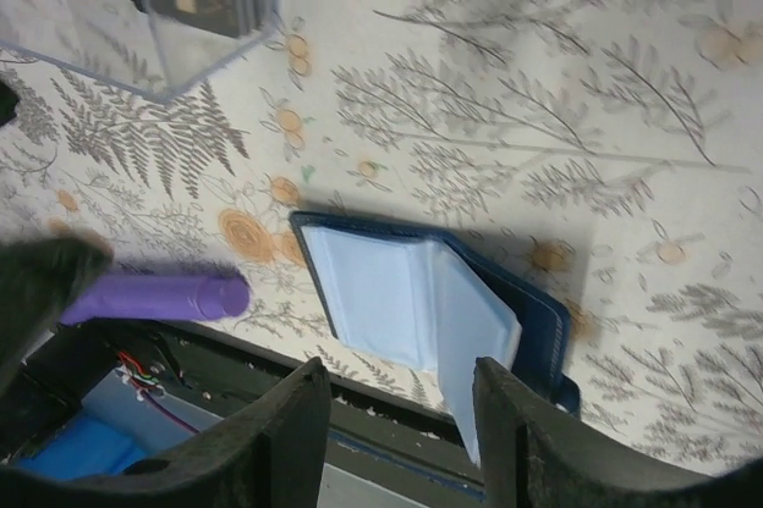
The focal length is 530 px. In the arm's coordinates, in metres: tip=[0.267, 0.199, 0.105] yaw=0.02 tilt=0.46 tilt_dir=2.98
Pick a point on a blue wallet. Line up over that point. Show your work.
Blue wallet: pixel (429, 308)
Going straight down, the gripper lands at: (514, 182)
Offset right in the picture ~ -0.031 m
Offset up in the picture ~ -0.079 m
Picture right, in the arm's axes = (cos(yaw), sin(yaw)) = (cos(0.02), sin(0.02)) = (1.000, 0.020)
Picture up, in the arm's axes = (-sin(yaw), cos(yaw)) = (-0.020, 1.000)
Move = offset right * picture right + offset up * picture up = -0.031 * (1.000, 0.020) + (-0.079) * (-0.020, 1.000) = (-0.029, -0.080) m
New position = tip + move = (0.267, 0.199) + (-0.029, -0.080) = (0.238, 0.119) m
Distance to move = sqrt((-0.029)**2 + (-0.080)**2) = 0.085 m
Lined up to begin with (within 0.02 m)? 0.085 >= 0.02, so no
